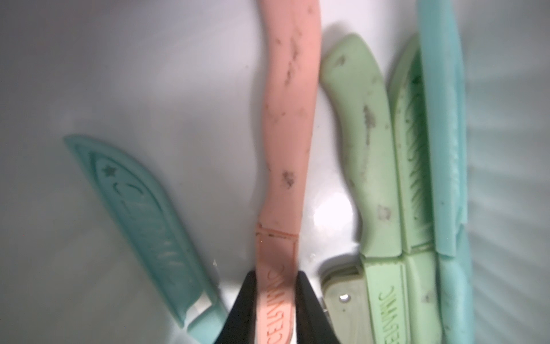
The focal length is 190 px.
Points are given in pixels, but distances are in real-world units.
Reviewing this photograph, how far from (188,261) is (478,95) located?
4.83 inches

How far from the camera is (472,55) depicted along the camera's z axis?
64 mm

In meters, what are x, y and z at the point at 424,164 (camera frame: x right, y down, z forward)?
(0.057, -0.002, 0.074)

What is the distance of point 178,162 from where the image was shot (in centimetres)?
7.3

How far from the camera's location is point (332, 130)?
7.5 centimetres

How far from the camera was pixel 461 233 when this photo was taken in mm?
79

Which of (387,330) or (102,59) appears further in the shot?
(387,330)

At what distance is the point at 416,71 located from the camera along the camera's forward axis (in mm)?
64

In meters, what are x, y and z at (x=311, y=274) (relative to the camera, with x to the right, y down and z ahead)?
(0.018, 0.047, 0.095)

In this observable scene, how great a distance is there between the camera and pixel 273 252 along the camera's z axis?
8.0 centimetres

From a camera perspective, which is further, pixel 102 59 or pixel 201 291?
pixel 201 291

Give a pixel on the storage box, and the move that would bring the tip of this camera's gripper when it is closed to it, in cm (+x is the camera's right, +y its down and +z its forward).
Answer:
[119, 74], offset (-5.1, -8.0, -3.2)

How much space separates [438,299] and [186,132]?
0.137m

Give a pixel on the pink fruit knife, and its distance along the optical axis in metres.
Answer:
[287,119], 0.064 metres

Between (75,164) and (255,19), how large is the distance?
0.266 feet

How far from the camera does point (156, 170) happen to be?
7.3 cm

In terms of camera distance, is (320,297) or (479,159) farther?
(320,297)

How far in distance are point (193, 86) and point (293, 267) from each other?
0.076 metres

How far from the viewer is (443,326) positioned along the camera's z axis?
99mm
